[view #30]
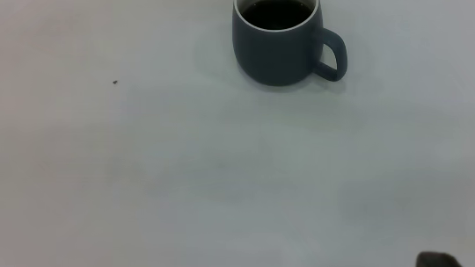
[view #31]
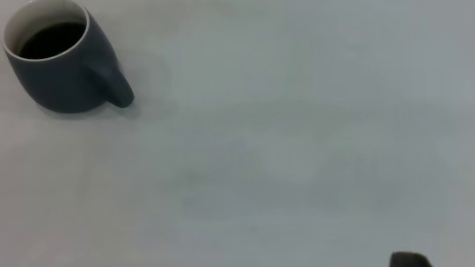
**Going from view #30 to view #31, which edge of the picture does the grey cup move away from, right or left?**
right

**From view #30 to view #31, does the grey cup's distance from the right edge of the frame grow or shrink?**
grow

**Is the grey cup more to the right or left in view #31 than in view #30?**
left

